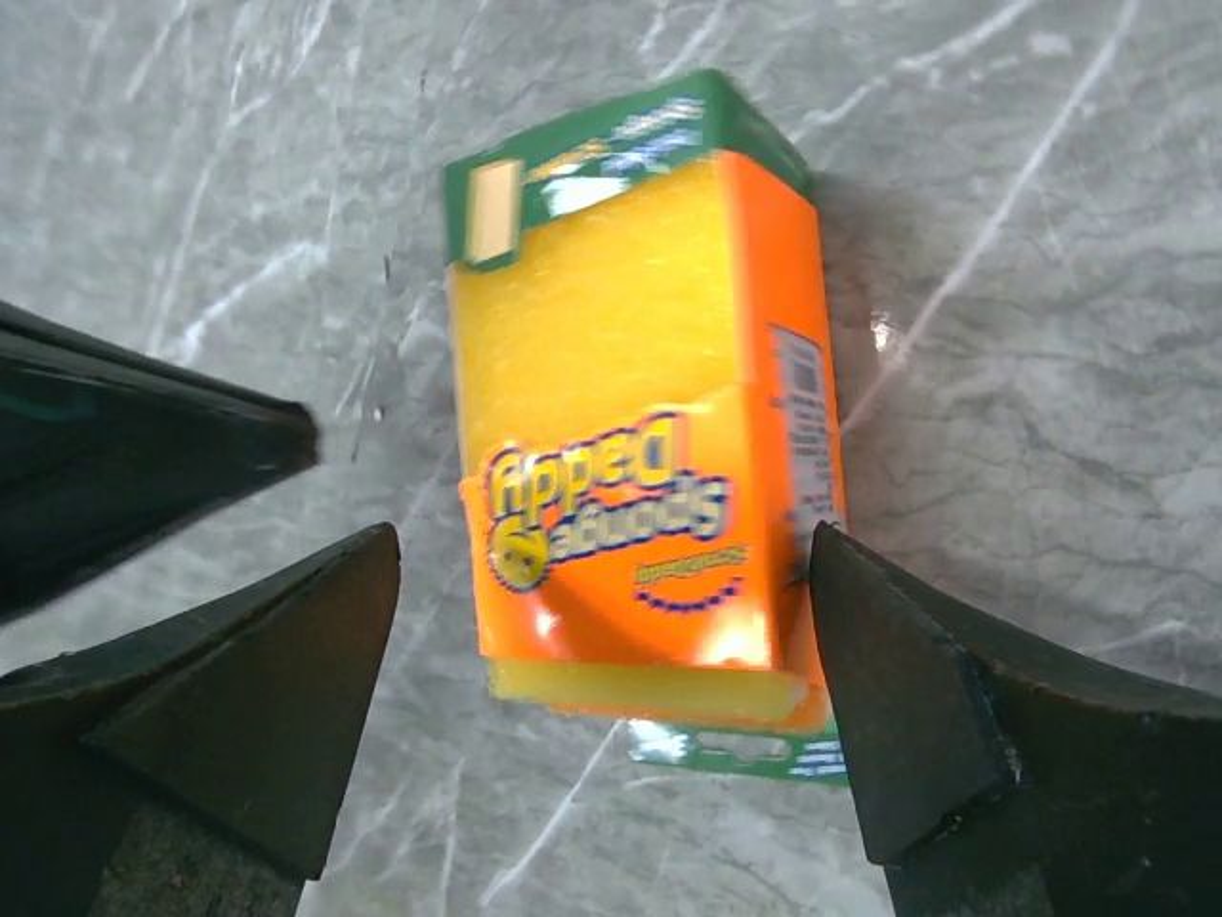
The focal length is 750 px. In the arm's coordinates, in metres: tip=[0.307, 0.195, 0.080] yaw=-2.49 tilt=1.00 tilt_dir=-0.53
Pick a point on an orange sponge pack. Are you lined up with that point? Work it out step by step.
Orange sponge pack: at (642, 470)
Spot straight below the gripper: (605, 546)
Error right in the image ≈ 0.009 m
Error up in the image ≈ 0.015 m
Image right, in the arm's axes = (cos(yaw), sin(yaw)) = (cos(-2.49), sin(-2.49)) = (-0.795, -0.606)
Image up, in the arm's axes = (-sin(yaw), cos(yaw)) = (0.606, -0.795)
Move = error right × image right + error up × image up = 0.009 × (-0.795, -0.606) + 0.015 × (0.606, -0.795) = (0.002, -0.017) m
Goal = tip + move = (0.307, 0.195) + (0.002, -0.017) = (0.309, 0.178) m
Distance to move = √(0.002² + (-0.017)²) = 0.017 m
Lined up (within 0.02 m)? 0.017 < 0.02, so yes
